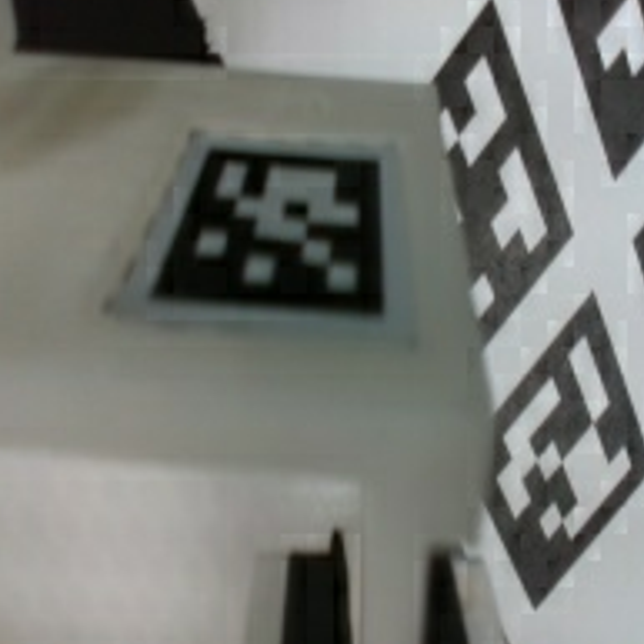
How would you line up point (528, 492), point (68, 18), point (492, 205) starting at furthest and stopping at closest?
point (528, 492), point (492, 205), point (68, 18)

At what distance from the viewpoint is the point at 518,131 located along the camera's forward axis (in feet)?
0.470

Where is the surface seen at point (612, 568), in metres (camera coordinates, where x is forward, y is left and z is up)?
(0.182, -0.101, -0.048)

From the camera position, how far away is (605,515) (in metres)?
0.176

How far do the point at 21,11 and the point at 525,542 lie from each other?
168mm

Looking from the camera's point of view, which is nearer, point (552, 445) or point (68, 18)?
point (68, 18)

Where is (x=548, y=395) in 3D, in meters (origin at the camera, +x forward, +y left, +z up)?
(0.163, -0.071, -0.013)

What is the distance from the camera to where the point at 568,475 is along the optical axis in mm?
171

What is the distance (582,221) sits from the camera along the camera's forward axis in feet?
0.495

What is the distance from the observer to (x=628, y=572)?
18.3cm

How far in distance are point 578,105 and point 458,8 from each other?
1.51 inches

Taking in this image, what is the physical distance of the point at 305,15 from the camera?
13.1cm

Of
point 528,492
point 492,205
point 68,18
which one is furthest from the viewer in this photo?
point 528,492

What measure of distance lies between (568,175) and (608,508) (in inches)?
2.77

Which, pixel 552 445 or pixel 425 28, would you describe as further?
pixel 552 445

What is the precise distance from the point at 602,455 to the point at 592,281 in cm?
3.6

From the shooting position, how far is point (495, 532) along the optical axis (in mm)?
173

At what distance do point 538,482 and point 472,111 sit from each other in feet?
0.243

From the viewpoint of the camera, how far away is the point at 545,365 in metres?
0.161

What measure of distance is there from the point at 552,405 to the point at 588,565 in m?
0.041

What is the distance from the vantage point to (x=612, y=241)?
153 mm

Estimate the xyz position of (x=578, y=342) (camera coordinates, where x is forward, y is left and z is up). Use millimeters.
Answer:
(160, -79, -3)

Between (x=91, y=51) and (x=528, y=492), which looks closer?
(x=91, y=51)
